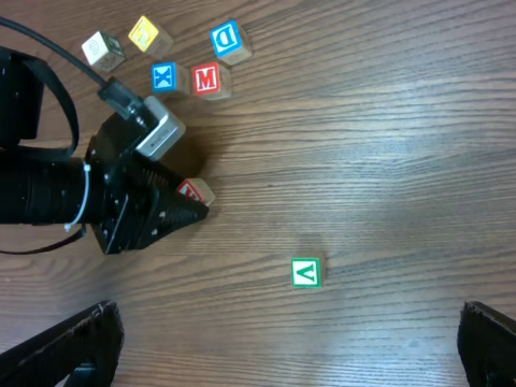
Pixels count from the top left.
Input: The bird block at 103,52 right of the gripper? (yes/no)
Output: No
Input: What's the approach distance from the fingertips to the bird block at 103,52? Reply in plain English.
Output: Ignoring sideways offset, the bird block at 103,52 is ahead of the fingertips along the tool axis by 35.7 cm.
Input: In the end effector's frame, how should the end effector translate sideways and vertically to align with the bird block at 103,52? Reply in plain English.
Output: In the gripper's frame, pointing the fingers straight at the bird block at 103,52 calls for a shift of 21.5 cm left and 5.2 cm up.
